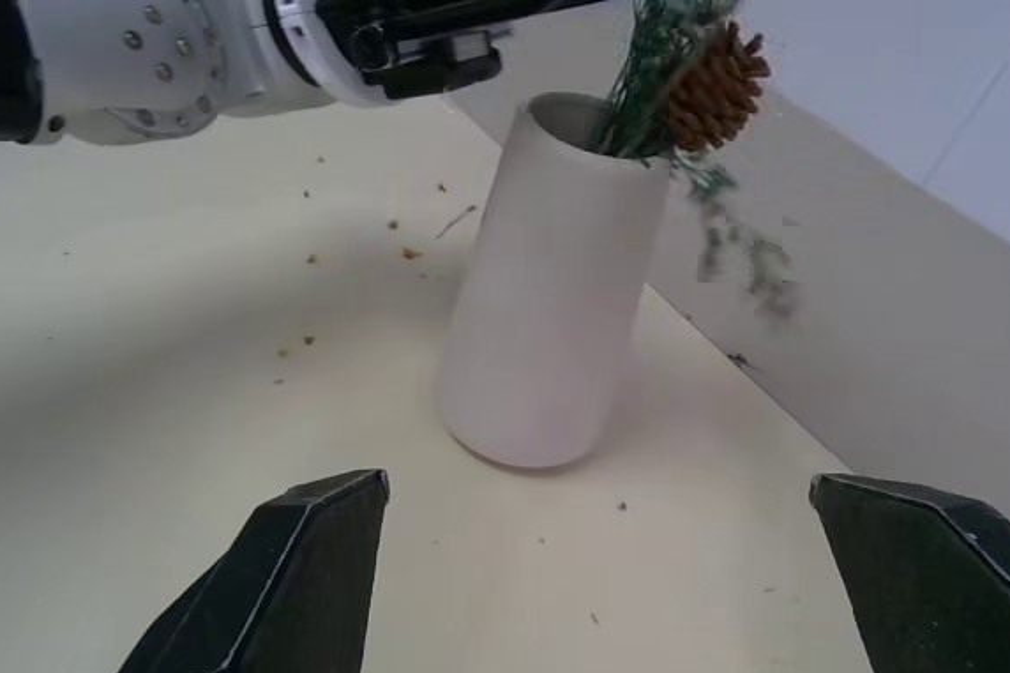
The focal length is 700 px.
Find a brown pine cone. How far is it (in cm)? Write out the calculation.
Position in the image: (716, 96)
Endpoints: (674, 144), (761, 43)
Apparent size = √((761 - 674)² + (144 - 43)²) = 133 px
True size ≈ 4.3 cm
Distance = focal length · true size / apparent size = 700 · 4.3 / 133 = 22.6 cm
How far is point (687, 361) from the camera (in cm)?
40.6
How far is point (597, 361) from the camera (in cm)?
27.5
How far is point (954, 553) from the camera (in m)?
0.072
